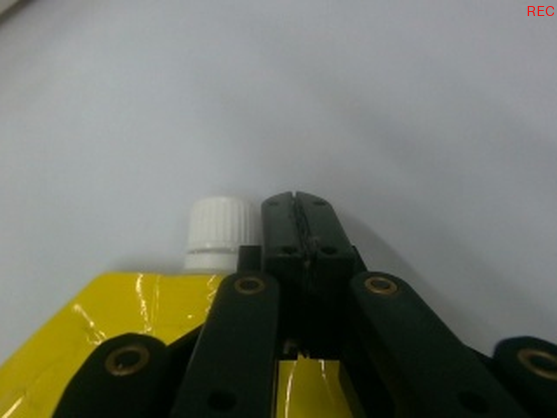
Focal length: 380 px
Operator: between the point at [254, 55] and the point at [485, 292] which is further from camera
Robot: point at [254, 55]
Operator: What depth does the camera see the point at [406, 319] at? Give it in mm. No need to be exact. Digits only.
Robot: 64
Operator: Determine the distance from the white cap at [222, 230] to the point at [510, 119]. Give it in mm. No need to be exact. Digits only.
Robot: 102
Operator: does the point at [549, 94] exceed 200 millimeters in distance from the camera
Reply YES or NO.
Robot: NO
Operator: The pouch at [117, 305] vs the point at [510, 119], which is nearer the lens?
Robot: pouch at [117, 305]
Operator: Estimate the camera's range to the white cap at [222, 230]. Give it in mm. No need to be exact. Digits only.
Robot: 91
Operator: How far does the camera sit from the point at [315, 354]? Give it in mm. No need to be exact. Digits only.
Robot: 77
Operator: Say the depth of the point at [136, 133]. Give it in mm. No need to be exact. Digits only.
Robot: 134
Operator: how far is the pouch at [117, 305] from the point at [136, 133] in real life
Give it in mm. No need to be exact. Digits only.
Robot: 68
